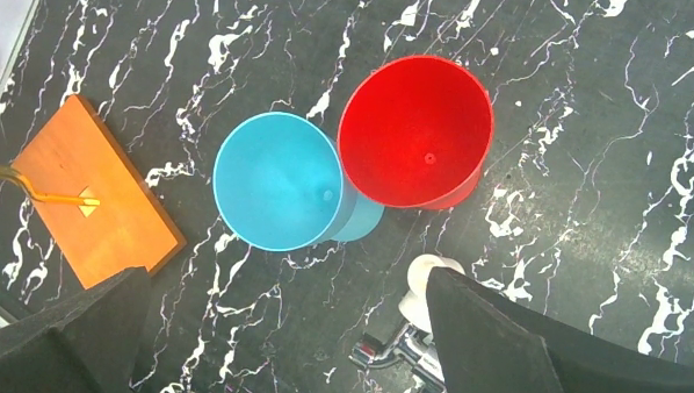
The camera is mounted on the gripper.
Depth estimate for point [173, 374], please. Roughly is fine. Somewhere near 0.49 m.
What's the range from the camera to point [407, 24]? Roughly is fine. 0.46 m from the camera.
depth check: point [514, 185] vs point [69, 104], which is farther That would be point [69, 104].
How far back from the lens is point [438, 384]? Roughly is fine. Its depth is about 0.41 m.
What's the distance from my viewpoint to point [616, 263]? Roughly is fine. The camera is 0.40 m from point [616, 263].
